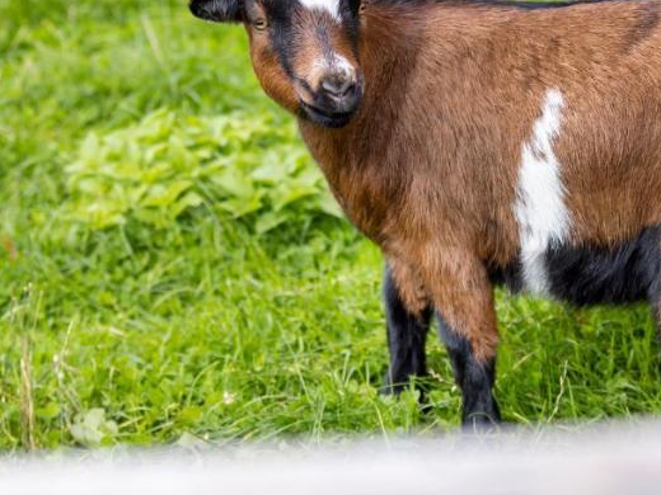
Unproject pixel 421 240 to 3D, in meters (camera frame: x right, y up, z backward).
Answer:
(0.25, 0.02, -3.54)

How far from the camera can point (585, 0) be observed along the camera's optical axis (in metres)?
3.55

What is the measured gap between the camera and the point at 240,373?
392cm

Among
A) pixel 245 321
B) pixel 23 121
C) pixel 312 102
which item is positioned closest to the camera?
pixel 312 102

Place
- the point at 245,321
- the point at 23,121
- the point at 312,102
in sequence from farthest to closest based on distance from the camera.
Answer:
the point at 23,121, the point at 245,321, the point at 312,102

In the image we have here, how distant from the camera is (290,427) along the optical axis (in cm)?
369

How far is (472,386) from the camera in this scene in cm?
352

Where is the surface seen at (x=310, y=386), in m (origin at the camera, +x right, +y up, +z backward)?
(-0.06, -0.41, -3.87)

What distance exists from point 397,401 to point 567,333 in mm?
667

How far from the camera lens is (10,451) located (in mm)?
3699

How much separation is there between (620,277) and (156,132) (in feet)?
6.90

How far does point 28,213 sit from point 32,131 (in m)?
0.53

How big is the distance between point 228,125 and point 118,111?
1.74 ft

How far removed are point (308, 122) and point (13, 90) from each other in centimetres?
218

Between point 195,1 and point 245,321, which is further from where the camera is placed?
point 245,321

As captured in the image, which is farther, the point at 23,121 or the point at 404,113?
the point at 23,121

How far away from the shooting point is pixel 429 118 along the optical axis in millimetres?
3507

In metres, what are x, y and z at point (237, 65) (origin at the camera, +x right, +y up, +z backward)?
(-0.40, 0.77, -5.40)

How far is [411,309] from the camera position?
3679mm

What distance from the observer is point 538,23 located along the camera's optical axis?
3.52 metres

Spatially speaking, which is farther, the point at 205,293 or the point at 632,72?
the point at 205,293

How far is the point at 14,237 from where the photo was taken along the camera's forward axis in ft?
15.3

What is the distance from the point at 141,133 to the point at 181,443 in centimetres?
164
